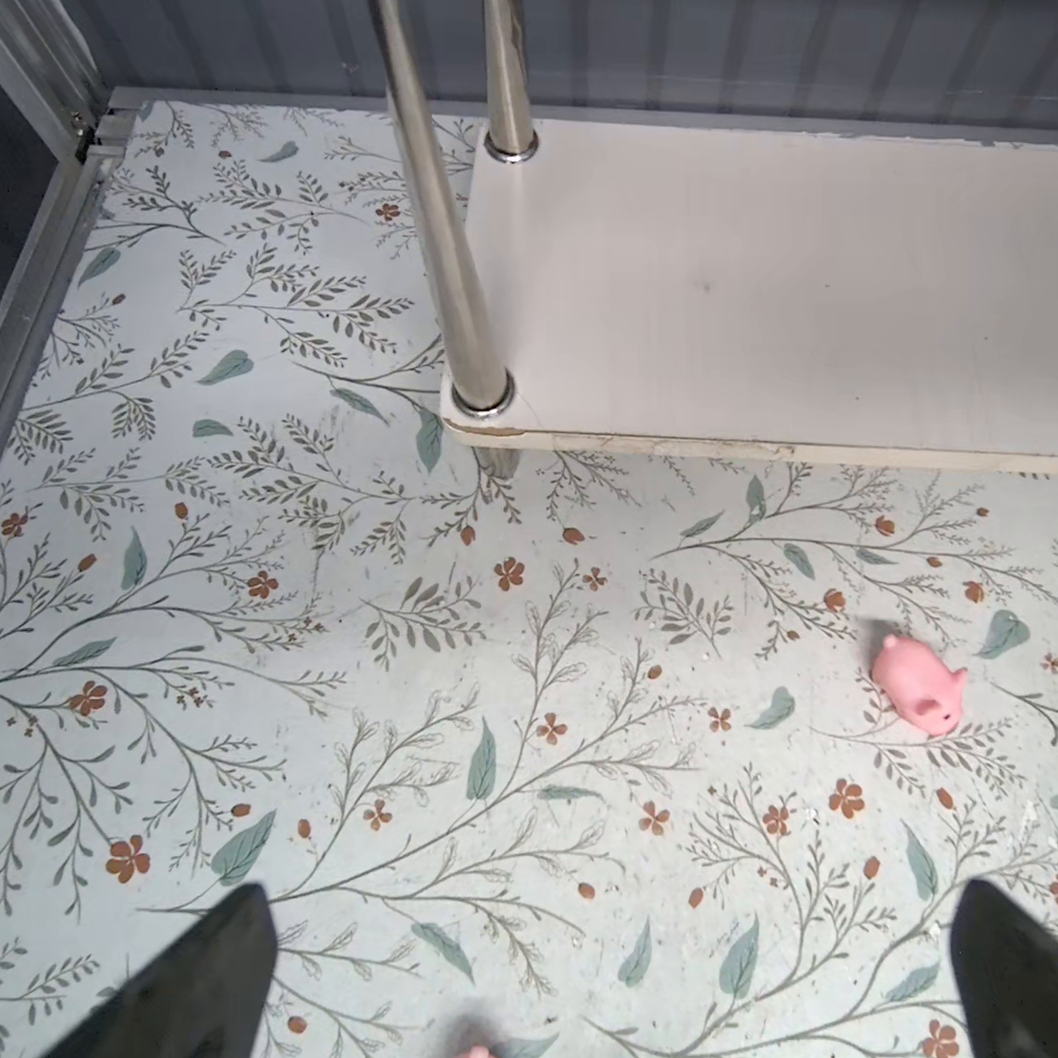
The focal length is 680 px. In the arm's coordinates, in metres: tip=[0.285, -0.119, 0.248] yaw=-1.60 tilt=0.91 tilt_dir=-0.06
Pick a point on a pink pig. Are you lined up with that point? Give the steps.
Pink pig: at (925, 690)
Where the gripper would land if it went straight down: (589, 897)
Offset right in the picture ≈ 0.159 m
Offset up in the picture ≈ 0.081 m
Picture right, in the arm's axes = (cos(yaw), sin(yaw)) = (cos(-1.60), sin(-1.60)) = (-0.029, -1.000)
Picture up, in the arm's axes = (-sin(yaw), cos(yaw)) = (1.000, -0.029)
Move = offset right × picture right + offset up × picture up = 0.159 × (-0.029, -1.000) + 0.081 × (1.000, -0.029) = (0.076, -0.161) m
Target = tip + move = (0.285, -0.119) + (0.076, -0.161) = (0.361, -0.280) m
Length of the move = √(0.076² + (-0.161)²) = 0.178 m
Lined up (within 0.02 m)? 0.178 ≥ 0.02, so no
